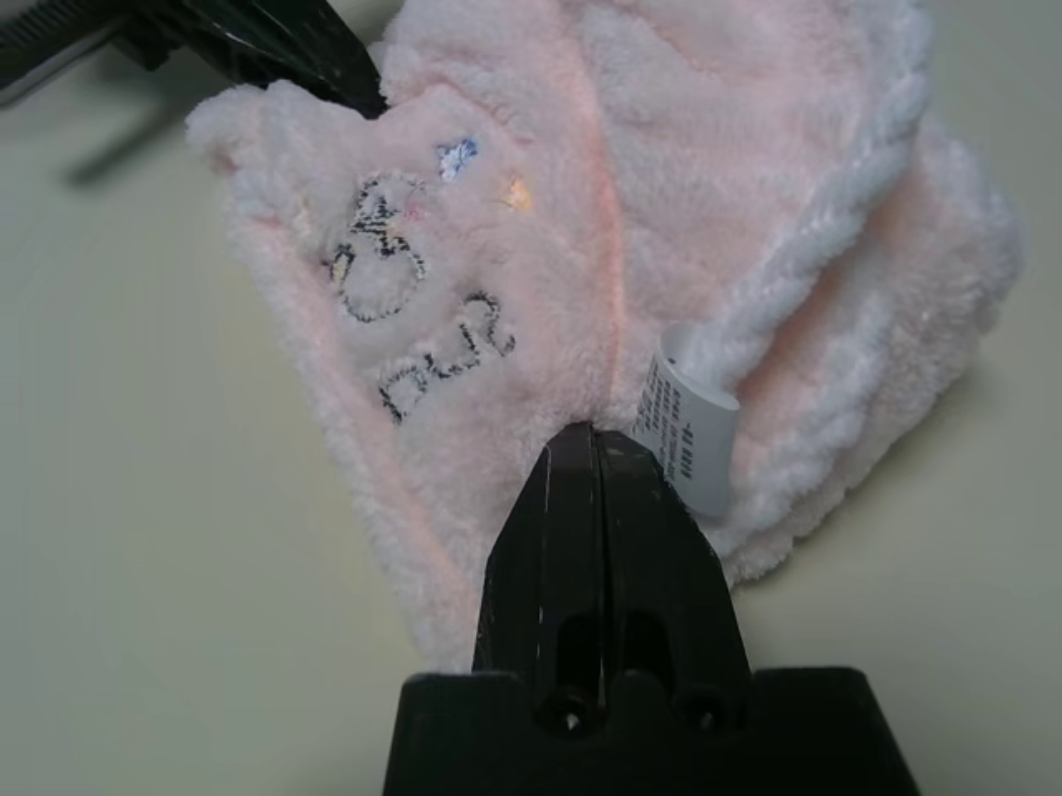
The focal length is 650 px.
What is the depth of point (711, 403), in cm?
9.5
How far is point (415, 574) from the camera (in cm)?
11.4
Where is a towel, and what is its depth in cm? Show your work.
Position in the image: (588, 174)
Opposite edges: (312, 402), (948, 134)
Apparent size = √((948 - 312)² + (402 - 134)²) = 690 px
True size ≈ 12.3 cm
Distance from the camera = focal length × true size / apparent size = 650 × 12.3 / 690 = 11.6 cm
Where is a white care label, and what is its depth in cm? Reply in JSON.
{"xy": [687, 418], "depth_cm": 9.8}
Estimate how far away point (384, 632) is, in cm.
11.2
